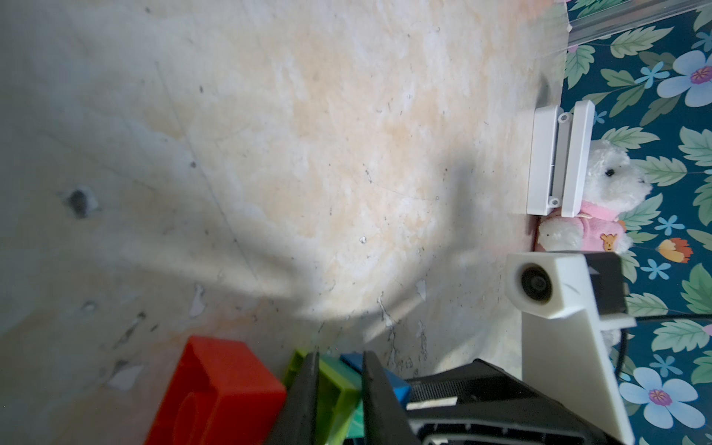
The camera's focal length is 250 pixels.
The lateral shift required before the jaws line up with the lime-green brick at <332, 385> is 0.4 cm to the left.
